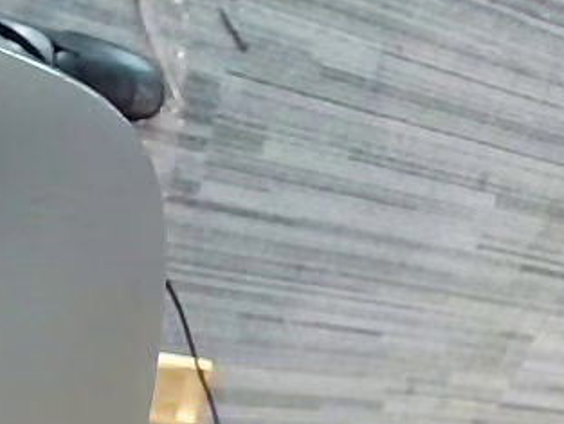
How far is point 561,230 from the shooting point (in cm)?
78.5

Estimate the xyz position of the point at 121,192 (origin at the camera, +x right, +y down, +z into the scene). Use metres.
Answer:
(-0.041, -0.005, 0.141)

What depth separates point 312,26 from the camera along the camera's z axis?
649mm

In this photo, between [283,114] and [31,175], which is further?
[283,114]

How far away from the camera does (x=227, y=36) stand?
62.6 cm

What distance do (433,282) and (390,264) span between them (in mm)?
74

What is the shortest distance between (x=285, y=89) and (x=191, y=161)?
0.138 metres

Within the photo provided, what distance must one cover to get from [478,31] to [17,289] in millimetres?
700

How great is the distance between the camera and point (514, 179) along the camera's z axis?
0.754 meters

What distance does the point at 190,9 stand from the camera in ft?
1.994

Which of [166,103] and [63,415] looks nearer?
[63,415]

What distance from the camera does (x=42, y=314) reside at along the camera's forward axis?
0.130 metres

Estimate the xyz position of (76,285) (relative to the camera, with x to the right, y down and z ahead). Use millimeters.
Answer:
(-51, 18, 134)

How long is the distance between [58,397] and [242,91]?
0.532 metres

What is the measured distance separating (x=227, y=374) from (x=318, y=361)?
0.129 m

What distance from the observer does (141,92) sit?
587 millimetres

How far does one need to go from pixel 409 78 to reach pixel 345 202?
169 mm

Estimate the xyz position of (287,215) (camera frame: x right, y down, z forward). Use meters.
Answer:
(0.008, 0.004, 0.681)

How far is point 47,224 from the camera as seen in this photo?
0.129 m

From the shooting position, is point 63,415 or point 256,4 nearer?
point 63,415

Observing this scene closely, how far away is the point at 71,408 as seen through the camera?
5.40 inches
